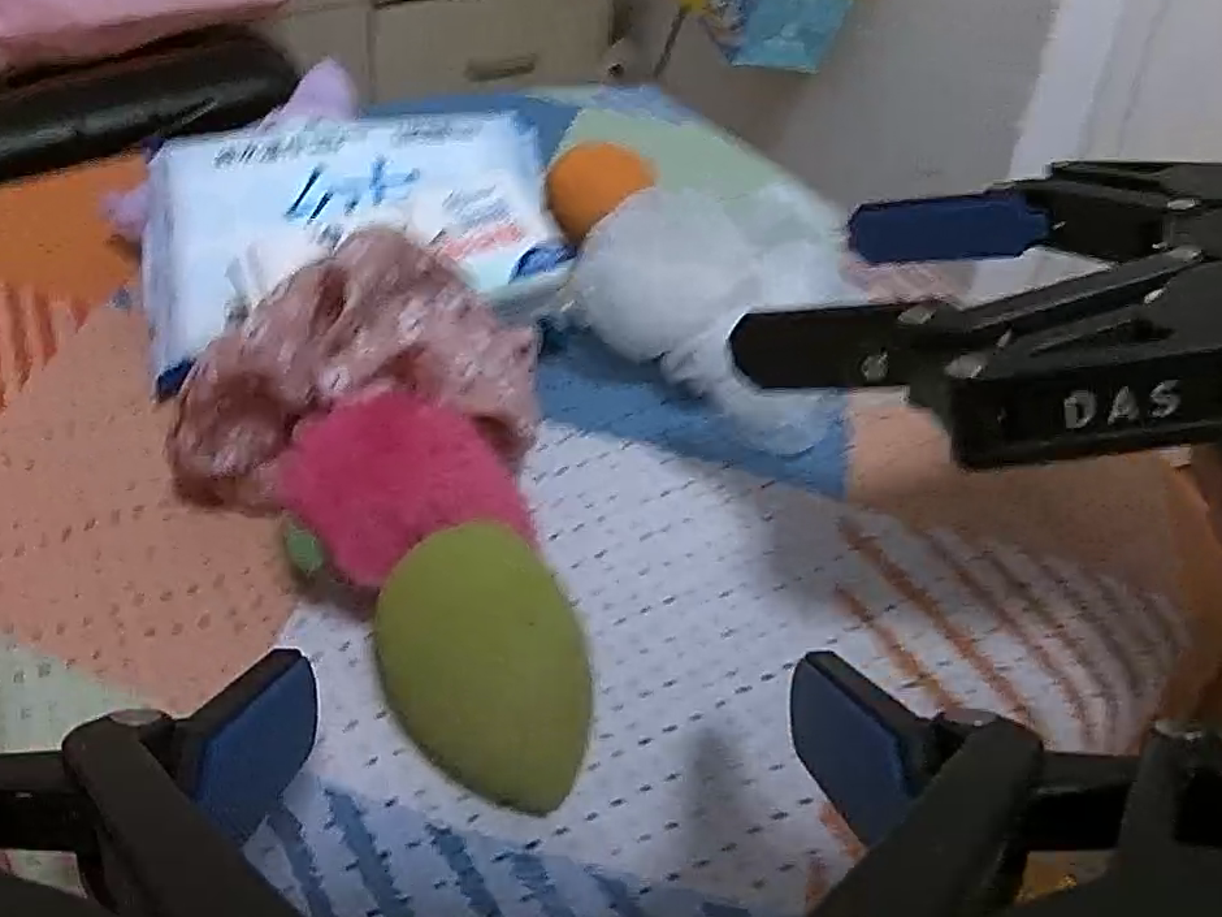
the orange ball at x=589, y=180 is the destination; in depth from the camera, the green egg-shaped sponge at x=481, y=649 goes farther
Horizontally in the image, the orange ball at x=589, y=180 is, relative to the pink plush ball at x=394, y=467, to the right.
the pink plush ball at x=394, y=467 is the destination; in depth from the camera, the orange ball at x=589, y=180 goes closer
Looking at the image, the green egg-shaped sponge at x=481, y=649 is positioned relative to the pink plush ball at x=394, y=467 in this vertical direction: down.
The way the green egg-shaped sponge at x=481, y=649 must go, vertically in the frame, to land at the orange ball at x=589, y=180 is up.
